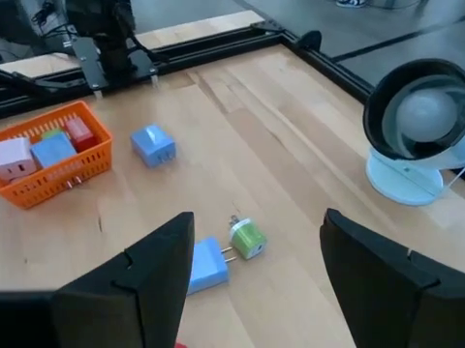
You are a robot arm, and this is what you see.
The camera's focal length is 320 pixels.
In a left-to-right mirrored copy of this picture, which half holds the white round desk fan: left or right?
left
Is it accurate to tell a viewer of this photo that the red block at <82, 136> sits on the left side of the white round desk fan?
yes
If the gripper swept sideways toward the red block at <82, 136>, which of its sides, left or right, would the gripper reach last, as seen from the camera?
left
